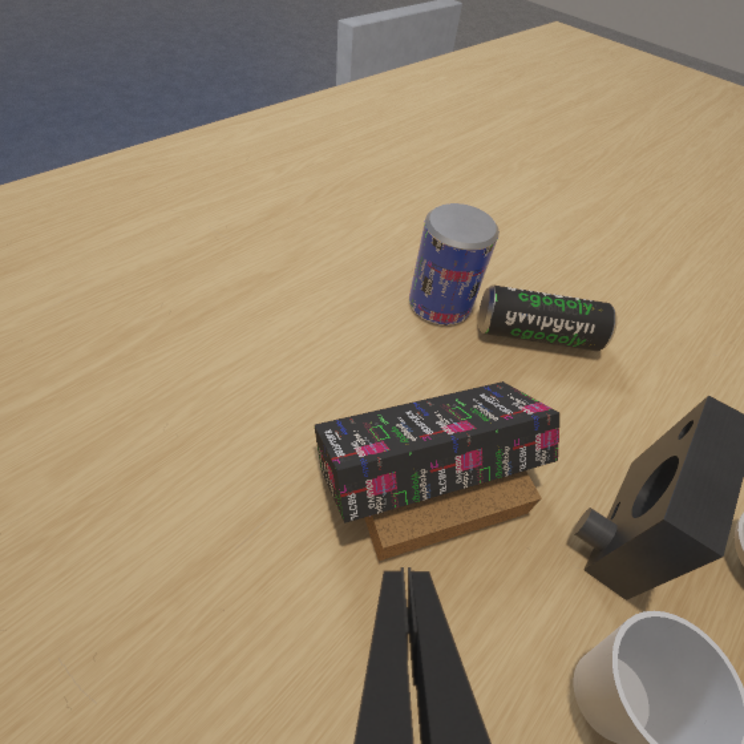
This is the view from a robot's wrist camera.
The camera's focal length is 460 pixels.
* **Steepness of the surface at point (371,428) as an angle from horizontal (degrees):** 34
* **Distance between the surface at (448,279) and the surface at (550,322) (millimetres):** 116
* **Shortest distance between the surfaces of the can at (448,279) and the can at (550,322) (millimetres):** 6
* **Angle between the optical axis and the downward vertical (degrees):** 39
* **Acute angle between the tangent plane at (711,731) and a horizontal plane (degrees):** 81
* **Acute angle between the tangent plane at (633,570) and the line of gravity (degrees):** 0
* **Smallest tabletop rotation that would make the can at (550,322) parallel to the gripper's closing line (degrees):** 6
